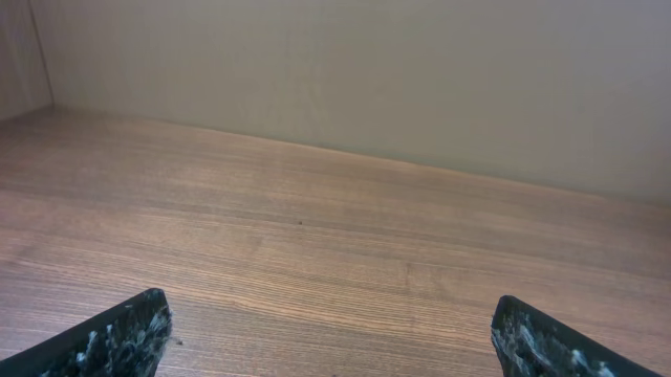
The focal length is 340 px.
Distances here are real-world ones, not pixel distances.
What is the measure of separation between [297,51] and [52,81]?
1.479ft

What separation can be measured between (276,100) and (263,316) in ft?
1.36

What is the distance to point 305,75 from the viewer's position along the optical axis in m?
0.58

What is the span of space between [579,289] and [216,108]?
610 mm

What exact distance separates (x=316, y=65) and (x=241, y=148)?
7.37 inches

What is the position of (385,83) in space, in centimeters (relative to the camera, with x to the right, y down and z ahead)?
(8.3, -18.0, 57.7)

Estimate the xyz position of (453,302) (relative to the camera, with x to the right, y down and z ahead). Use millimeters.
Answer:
(118, 114, 343)

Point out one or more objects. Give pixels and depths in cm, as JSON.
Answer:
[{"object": "plain wall", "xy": [366, 72], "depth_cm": 57.0}]

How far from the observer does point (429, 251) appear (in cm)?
40.9

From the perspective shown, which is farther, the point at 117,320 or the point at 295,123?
the point at 295,123

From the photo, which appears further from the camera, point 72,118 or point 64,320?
point 72,118

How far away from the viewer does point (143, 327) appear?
3.25 inches

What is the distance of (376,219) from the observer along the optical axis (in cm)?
45.3

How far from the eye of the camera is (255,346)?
268 mm

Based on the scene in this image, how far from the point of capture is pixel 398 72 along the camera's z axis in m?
0.57

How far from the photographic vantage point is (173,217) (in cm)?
39.1

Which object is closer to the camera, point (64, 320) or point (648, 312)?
point (64, 320)

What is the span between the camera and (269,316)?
0.29m
